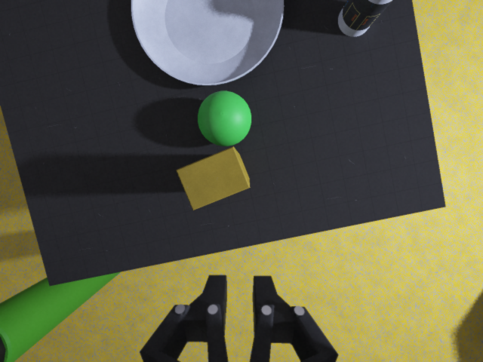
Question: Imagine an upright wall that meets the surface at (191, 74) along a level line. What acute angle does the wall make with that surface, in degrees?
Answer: 63

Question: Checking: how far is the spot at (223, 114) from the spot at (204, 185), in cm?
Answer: 11

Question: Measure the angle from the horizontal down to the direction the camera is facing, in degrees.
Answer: 86

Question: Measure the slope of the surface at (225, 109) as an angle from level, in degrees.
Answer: 10

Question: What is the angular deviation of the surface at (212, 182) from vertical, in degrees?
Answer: 90

